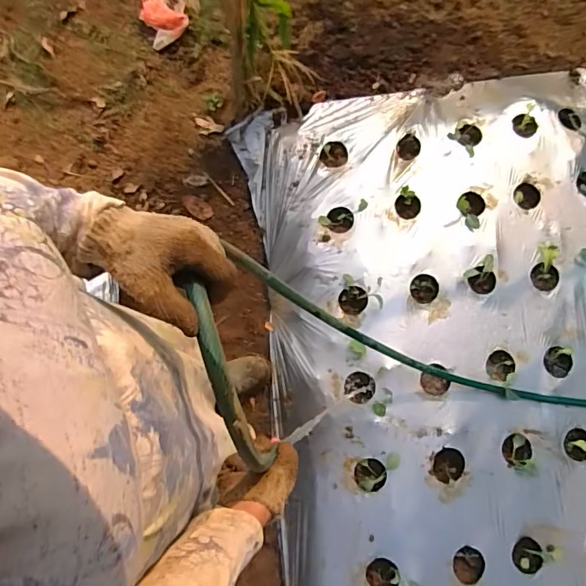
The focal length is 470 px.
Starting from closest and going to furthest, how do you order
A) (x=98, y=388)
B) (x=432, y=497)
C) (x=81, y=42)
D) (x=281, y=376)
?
(x=98, y=388) < (x=432, y=497) < (x=281, y=376) < (x=81, y=42)

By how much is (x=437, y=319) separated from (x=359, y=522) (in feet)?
1.655

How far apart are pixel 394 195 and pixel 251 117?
0.465m

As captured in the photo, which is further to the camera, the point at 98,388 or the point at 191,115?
the point at 191,115

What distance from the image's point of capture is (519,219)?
121.9cm

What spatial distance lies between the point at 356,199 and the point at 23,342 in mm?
1069

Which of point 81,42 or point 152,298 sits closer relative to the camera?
point 152,298

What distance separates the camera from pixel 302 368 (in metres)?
1.176

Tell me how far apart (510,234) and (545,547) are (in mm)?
738

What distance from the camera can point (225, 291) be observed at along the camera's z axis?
0.430 meters

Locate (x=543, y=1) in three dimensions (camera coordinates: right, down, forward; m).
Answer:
(0.809, -0.937, 1.544)

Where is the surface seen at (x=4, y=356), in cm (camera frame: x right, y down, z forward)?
(-13.5, 3.0, 22.4)

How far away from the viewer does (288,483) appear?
0.546 m

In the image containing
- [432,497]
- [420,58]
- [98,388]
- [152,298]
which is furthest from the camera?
[420,58]

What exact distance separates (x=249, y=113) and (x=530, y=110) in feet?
2.541

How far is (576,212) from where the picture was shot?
1222 millimetres

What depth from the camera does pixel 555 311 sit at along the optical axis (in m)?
1.158

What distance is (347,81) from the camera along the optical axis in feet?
4.503

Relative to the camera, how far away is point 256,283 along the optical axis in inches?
52.33

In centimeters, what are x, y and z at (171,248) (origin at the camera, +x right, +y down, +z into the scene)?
(-10.3, -3.7, 40.2)

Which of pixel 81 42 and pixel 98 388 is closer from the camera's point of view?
pixel 98 388

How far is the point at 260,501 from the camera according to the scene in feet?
1.649

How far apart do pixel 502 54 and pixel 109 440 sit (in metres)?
1.598
